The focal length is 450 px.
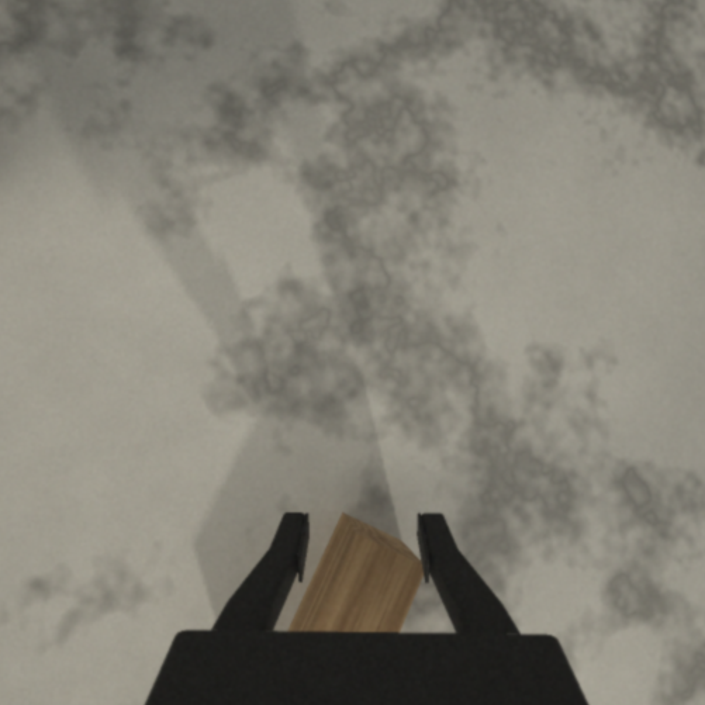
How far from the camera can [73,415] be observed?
19.0 centimetres

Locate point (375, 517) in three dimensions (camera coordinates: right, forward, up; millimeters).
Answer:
(10, 209, -76)

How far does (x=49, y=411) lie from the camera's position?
189 mm

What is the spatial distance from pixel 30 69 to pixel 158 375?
0.497 feet

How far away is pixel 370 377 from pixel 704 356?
0.188m

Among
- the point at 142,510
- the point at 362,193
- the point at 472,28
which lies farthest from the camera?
the point at 472,28

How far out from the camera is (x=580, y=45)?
0.258 meters

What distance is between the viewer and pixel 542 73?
25.1 cm

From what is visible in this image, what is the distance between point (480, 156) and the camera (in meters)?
0.239

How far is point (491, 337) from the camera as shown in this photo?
0.229m

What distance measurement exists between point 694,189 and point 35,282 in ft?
1.138

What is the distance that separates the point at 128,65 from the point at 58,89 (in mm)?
33

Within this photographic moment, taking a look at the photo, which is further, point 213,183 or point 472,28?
point 472,28

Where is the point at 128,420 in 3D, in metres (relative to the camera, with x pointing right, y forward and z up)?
(-0.097, 0.194, -0.029)

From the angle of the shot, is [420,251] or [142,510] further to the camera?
[420,251]

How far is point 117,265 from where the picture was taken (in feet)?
0.656

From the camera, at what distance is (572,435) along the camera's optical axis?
231mm

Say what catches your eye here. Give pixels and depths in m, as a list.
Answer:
- block (360,583): 0.171 m
